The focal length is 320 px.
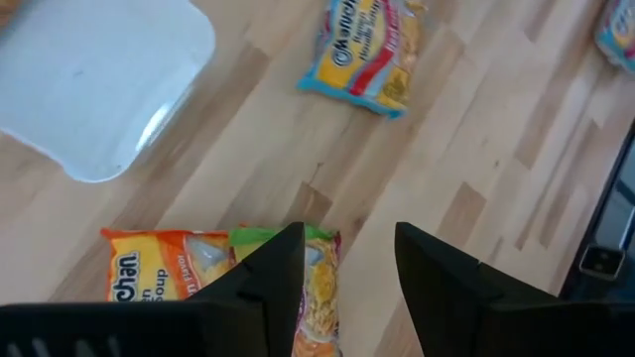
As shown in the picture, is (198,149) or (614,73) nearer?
(198,149)

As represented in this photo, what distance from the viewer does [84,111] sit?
0.863ft

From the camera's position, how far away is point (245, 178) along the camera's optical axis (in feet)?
1.02

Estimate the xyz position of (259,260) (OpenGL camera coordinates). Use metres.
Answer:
(-0.014, -0.019, -0.076)

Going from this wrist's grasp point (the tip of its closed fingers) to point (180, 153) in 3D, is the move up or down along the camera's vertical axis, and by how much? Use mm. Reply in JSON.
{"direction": "up", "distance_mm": 45}

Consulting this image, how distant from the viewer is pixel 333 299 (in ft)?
1.00

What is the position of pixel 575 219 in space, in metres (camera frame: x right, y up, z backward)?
(0.375, -0.056, -0.466)

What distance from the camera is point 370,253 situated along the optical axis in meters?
0.35

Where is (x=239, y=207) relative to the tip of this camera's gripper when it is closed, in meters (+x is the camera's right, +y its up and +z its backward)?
(-0.088, -0.006, -0.199)

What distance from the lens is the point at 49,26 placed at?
25.4 centimetres

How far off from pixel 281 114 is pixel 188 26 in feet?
0.38

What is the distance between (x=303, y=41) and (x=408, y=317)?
0.33 m

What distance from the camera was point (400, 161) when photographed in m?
0.37

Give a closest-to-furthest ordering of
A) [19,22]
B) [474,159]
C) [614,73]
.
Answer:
[19,22], [474,159], [614,73]

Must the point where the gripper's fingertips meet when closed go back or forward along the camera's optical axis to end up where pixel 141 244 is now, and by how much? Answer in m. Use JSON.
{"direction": "forward", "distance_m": 0.142}

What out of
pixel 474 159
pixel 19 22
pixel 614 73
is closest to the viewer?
pixel 19 22

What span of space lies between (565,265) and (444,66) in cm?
33.6

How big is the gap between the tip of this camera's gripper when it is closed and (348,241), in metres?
0.24

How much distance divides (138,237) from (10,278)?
0.10m

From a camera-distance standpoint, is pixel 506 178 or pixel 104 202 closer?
pixel 104 202

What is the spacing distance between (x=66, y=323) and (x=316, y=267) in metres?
0.27

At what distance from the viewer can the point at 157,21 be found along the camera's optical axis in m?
0.26

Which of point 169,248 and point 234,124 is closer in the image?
point 169,248

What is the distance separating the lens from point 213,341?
37 millimetres

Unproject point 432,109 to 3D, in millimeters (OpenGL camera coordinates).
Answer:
(134, 87, -384)

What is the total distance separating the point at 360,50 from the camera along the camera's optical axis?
30.8cm

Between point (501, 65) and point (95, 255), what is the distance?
50.5cm
